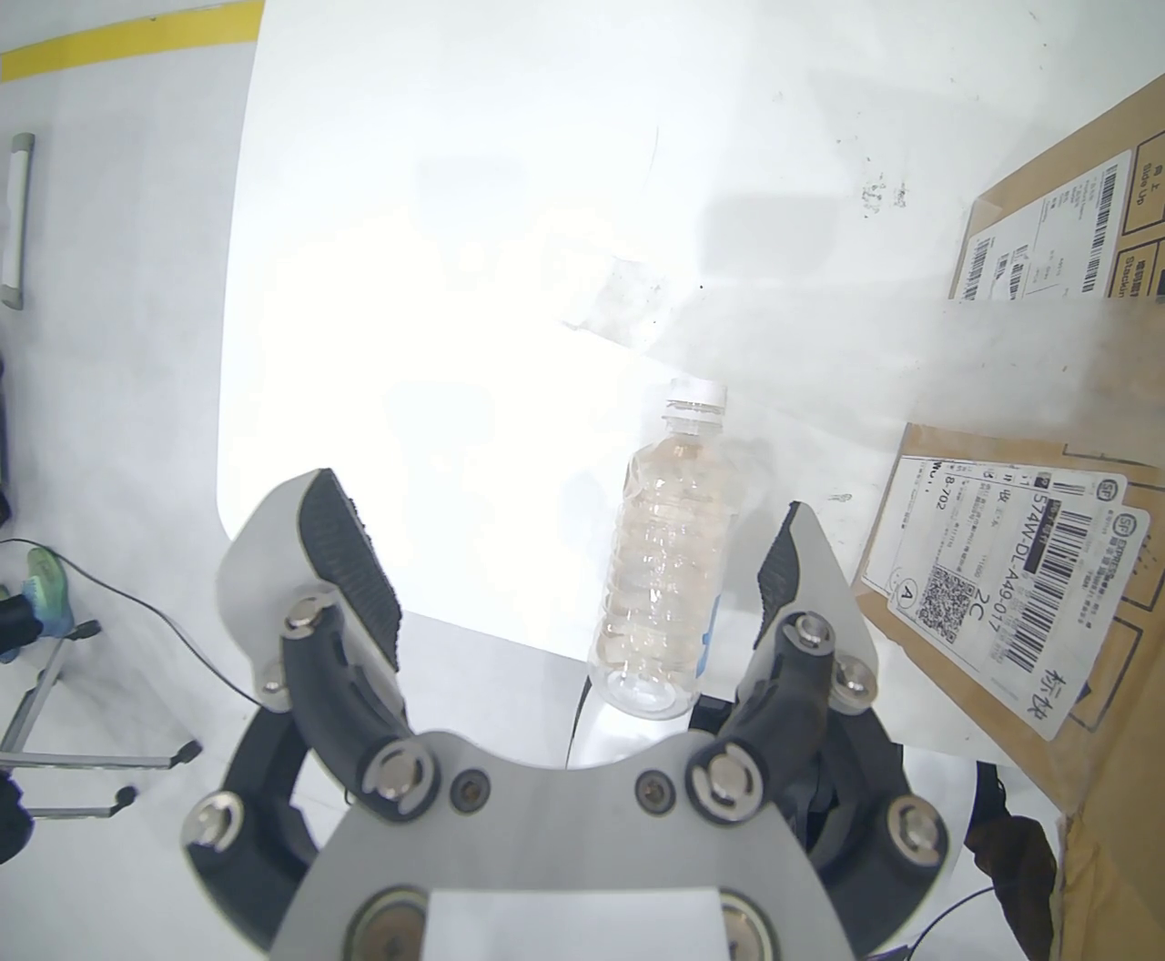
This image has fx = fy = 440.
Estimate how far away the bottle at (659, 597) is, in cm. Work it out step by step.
Actual size ~ 17.9 cm
Opposite edges: (633, 716), (707, 382)
Size in pixels = sqrt((707 - 633)**2 + (716 - 382)**2) = 342 px
Distance = focal length * actual size / size in pixels = 440 * 17.9 / 342 = 23.0 cm
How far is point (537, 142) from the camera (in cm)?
24.7
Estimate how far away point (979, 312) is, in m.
0.207
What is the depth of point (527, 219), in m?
0.256
